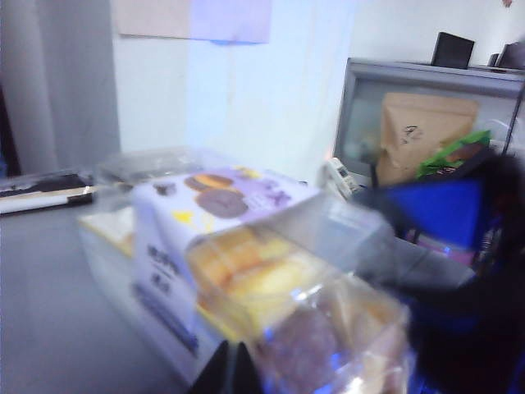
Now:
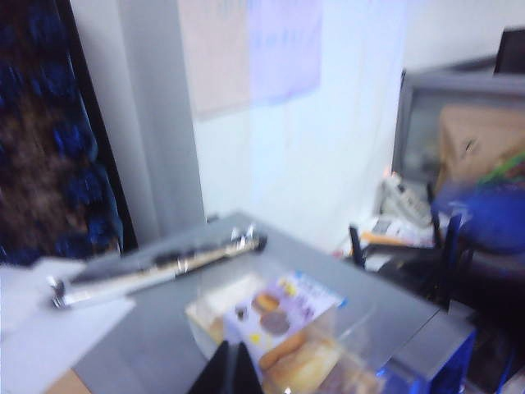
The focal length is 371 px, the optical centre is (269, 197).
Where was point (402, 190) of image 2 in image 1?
[342, 174]
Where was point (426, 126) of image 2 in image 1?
[367, 115]
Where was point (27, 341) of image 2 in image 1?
out of view
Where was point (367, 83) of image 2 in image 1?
[317, 51]
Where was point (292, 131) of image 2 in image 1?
[236, 84]
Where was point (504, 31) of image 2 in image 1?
[440, 32]
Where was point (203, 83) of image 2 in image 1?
out of view
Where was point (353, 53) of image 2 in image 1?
[306, 12]
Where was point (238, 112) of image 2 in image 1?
[174, 41]
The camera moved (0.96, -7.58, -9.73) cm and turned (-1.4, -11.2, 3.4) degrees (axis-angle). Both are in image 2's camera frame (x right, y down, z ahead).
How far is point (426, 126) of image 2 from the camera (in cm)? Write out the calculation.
Same point in image 1: (367, 115)
Lens distortion: small
Corrected for the turn = (367, 115) rotated by (1.4, 11.2, -3.4) degrees = (445, 91)
Parallax in y = 91 - 126 = -35 px
Pixels from centre = 91 - 197 = -106 px
Depth = (focal length · move down - pixels from centre · move ahead) / parallax = (371 · (-7.58) - (-106) · (-9.73)) / (-35) = (-2812.18 - 1031.38) / (-35) = -3843.56 / (-35) = 109.8 cm
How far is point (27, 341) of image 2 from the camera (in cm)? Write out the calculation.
Same point in image 1: out of view, so can't triangulate
Estimated depth ≈ 30.2 cm
